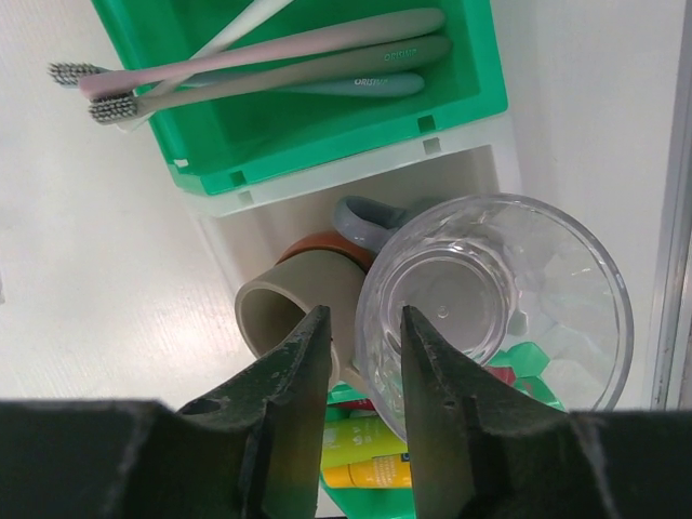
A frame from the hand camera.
The distance between the lens and the point at 620,136 is 26.6 centimeters.
The point at 355,452 appears at a camera distance of 29.5 centimeters.
When the point at 75,138 and the point at 35,368 are compared by distance to the camera, the closer is the point at 75,138.
The point at 0,87 sits 28.9 centimeters from the camera.
The camera sees the point at 668,306 at a depth of 34.8 centimeters.
The camera is separated from the point at 167,338 by 35.7 centimeters.
